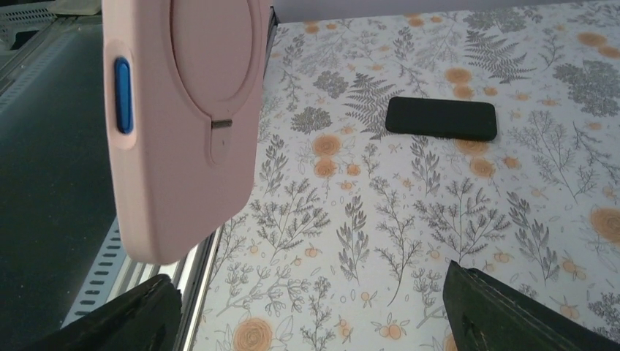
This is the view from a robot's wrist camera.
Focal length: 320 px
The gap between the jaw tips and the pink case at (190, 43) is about 8 cm.
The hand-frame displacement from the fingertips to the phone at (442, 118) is 17 cm right, 4 cm down and 37 cm forward.
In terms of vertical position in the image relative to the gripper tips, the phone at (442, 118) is further up.
